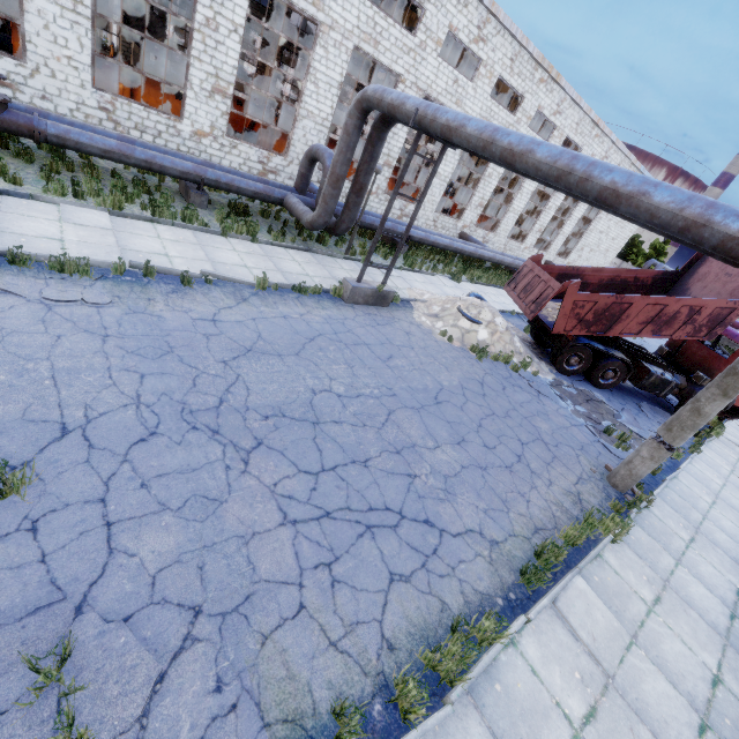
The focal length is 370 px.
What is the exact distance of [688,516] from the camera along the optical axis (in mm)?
8938

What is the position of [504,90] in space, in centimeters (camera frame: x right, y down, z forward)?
(1042, -2160, 2862)

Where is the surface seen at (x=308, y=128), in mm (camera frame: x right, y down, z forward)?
(-2792, -11087, 17016)

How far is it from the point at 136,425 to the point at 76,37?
14.5m

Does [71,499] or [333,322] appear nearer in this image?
[71,499]

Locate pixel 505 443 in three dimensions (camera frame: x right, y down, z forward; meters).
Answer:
(3.04, 1.67, 8.29)

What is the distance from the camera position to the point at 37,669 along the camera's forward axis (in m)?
2.79

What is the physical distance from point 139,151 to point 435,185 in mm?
16995

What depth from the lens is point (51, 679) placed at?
2.86m

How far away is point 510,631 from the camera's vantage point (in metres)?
4.58

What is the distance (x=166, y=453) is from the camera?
483cm

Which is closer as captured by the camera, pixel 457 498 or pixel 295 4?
pixel 457 498

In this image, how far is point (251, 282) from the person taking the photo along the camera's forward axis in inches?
374

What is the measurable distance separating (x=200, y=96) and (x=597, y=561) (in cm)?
1907

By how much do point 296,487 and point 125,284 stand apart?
5622 mm

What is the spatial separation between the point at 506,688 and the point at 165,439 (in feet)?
16.8

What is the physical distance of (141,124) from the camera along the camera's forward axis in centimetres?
1385

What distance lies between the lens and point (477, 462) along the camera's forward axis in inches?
289

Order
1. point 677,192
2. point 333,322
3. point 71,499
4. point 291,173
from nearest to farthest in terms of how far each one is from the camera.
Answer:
point 71,499 < point 677,192 < point 333,322 < point 291,173

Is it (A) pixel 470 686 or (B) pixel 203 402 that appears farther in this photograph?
(B) pixel 203 402

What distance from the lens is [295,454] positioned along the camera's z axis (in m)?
5.66

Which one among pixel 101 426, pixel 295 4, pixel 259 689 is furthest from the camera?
pixel 295 4

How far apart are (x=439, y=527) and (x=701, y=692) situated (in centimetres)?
414
